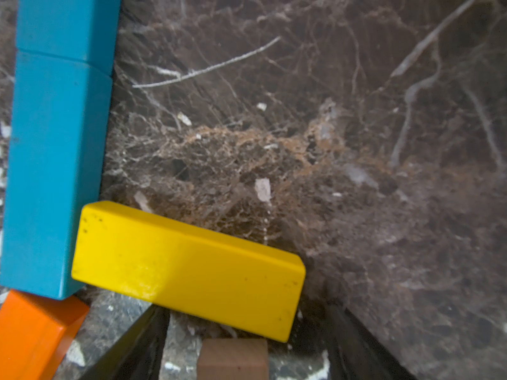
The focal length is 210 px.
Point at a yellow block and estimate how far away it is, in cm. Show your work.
Position in the image: (224, 279)
Edges: (77, 236), (297, 300)
Apparent size = sqrt((297 - 77)**2 + (300 - 236)**2) = 229 px
True size ~ 8.8 cm
Depth = focal length * true size / apparent size = 210 * 8.8 / 229 = 8.1 cm
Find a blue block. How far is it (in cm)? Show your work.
Position in the image: (61, 90)
Edges: (39, 294), (65, 60)
Apparent size = sqrt((65 - 39)**2 + (294 - 60)**2) = 235 px
True size ~ 8.8 cm
Depth = focal length * true size / apparent size = 210 * 8.8 / 235 = 7.9 cm
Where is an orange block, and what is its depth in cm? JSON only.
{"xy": [36, 325], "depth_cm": 9.0}
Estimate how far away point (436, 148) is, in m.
0.089
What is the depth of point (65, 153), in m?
0.081
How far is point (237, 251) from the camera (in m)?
0.079
